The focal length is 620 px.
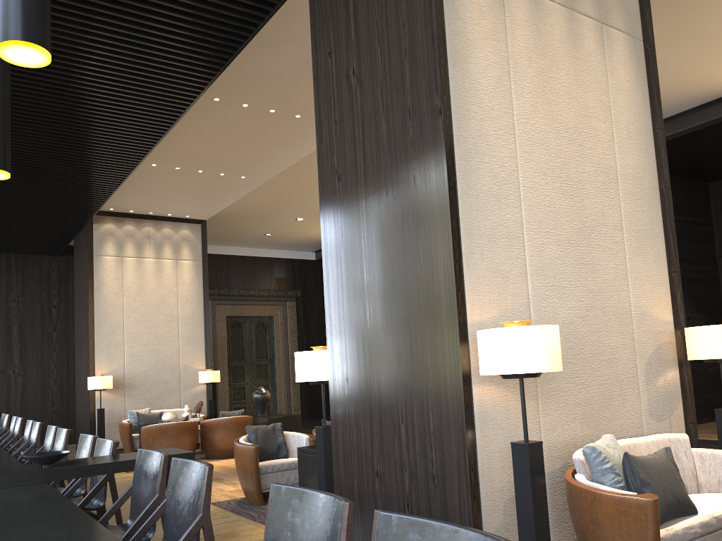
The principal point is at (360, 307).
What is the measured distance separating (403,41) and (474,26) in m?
0.40

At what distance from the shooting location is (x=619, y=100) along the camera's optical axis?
418 cm

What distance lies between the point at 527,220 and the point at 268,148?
18.1 feet

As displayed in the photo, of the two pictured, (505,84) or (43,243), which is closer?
(505,84)

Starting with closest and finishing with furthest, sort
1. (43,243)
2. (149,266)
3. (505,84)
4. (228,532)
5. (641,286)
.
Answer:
(505,84), (641,286), (228,532), (149,266), (43,243)

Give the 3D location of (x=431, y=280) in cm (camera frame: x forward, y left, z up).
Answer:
(325, -37, 14)

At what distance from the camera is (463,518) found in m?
3.04

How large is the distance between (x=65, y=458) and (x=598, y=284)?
425 cm

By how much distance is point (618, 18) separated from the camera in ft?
14.1

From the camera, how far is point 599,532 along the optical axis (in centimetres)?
281

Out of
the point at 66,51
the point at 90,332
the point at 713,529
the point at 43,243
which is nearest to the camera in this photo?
the point at 713,529

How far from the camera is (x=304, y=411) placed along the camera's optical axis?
16.0 meters

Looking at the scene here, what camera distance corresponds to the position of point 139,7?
15.4ft

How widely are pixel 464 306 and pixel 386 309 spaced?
0.56 m

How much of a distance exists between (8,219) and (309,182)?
16.1 ft

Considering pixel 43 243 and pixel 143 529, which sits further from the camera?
pixel 43 243

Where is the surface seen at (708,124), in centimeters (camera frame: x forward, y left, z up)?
(826, -460, 242)

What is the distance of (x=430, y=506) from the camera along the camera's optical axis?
325 cm

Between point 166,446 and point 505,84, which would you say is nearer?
point 505,84

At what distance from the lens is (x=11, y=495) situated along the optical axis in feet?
9.14

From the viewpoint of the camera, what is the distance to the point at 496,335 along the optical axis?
2.79 metres

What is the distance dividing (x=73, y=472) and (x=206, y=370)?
821 cm

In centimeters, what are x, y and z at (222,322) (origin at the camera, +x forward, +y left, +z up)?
(1501, 333, -37)
